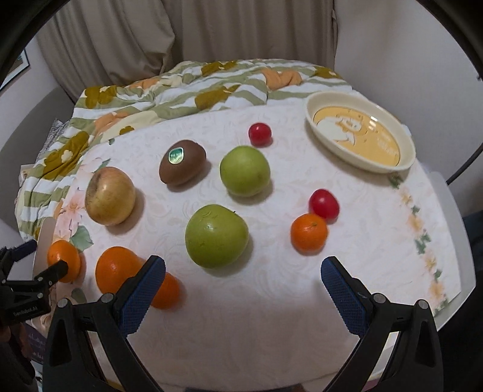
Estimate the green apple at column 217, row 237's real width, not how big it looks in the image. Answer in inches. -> 2.0 inches
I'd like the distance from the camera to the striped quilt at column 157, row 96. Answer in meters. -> 0.721 meters
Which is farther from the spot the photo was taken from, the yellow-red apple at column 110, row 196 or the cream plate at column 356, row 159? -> The cream plate
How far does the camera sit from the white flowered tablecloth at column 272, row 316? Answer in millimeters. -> 141 millimeters
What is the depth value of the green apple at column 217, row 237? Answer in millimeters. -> 137 millimeters
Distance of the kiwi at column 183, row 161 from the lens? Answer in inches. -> 7.7 inches
